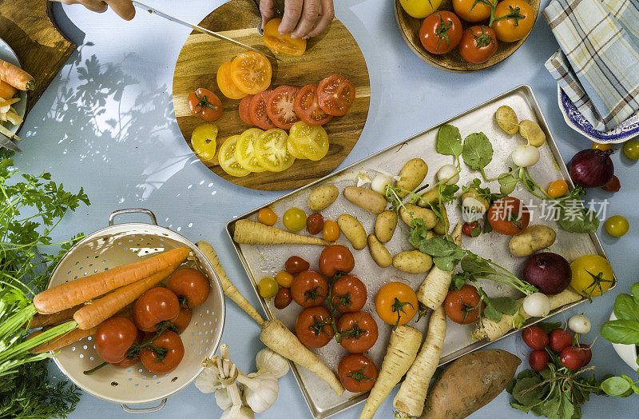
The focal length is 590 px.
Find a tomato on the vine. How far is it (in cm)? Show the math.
Location: (441, 32)
Edge pixels: (424, 47), (457, 17)
Size in the image = √((457 - 424)² + (47 - 17)²) = 45 px
Real size ≈ 6.0 cm
Distance from the camera = focal length × real size / size in the image = 590 × 6.0 / 45 = 78.7 cm
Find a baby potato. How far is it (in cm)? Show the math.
Location: (532, 240)
Edge pixels: (510, 249), (554, 231)
Size in the image = √((554 - 510)² + (249 - 231)²) = 48 px
Real size ≈ 6.6 cm
Distance from the camera = focal length × real size / size in the image = 590 × 6.6 / 48 = 81.1 cm
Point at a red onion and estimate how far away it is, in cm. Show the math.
Location: (592, 168)
Edge pixels: (570, 173), (612, 162)
Size in the image = √((612 - 570)² + (173 - 162)²) = 43 px
Real size ≈ 5.9 cm
Distance from the camera = focal length × real size / size in the image = 590 × 5.9 / 43 = 81.0 cm
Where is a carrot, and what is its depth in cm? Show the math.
Location: (105, 281)
Edge pixels: (35, 306), (190, 250)
Size in the image = √((190 - 35)² + (306 - 250)²) = 165 px
Real size ≈ 19.0 cm
Distance from the camera = focal length × real size / size in the image = 590 × 19.0 / 165 = 67.9 cm
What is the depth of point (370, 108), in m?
0.845
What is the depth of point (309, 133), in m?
0.785
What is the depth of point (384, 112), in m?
0.847
